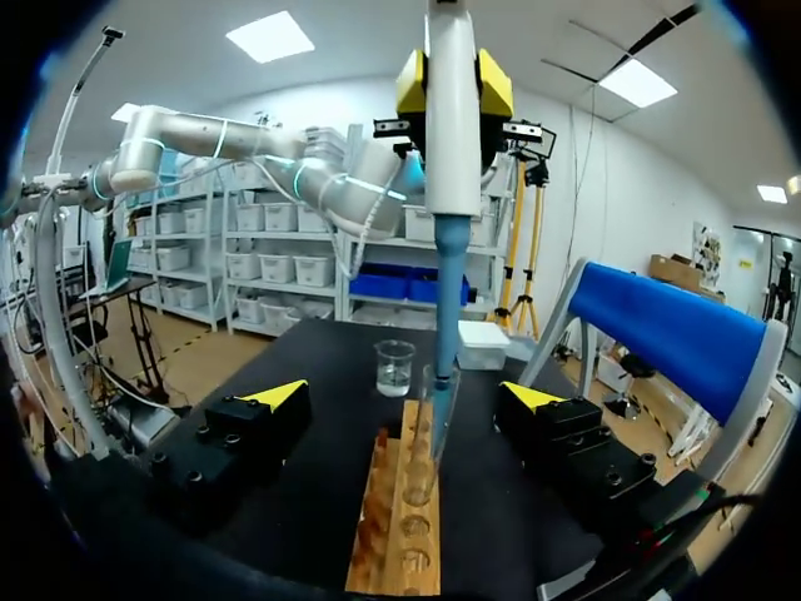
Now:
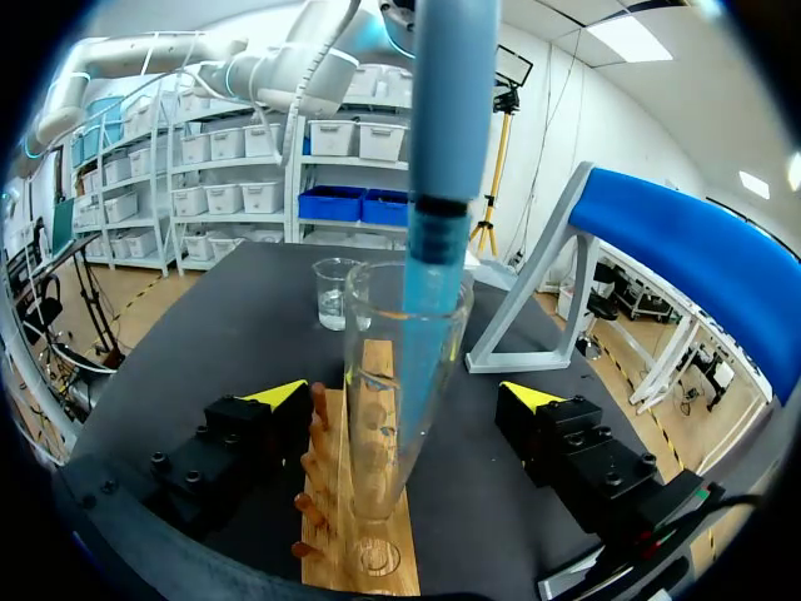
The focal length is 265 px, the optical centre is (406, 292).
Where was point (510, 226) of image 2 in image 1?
[548, 297]
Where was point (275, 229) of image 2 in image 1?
[326, 302]
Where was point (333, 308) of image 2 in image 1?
[389, 379]
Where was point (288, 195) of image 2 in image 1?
[339, 271]
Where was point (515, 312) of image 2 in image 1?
[530, 382]
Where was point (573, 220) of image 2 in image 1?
[572, 308]
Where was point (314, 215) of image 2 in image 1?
[364, 292]
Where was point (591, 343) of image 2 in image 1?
[630, 403]
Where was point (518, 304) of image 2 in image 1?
[533, 376]
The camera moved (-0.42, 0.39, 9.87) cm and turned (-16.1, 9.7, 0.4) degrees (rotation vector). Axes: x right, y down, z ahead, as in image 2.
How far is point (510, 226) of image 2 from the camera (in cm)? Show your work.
In image 1: (548, 297)
Lens distortion: too large to triangulate
Depth by eye ≈ 233.4 cm
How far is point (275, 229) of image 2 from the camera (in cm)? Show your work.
In image 1: (326, 302)
Lens distortion: too large to triangulate
Depth by eye ≈ 188.9 cm
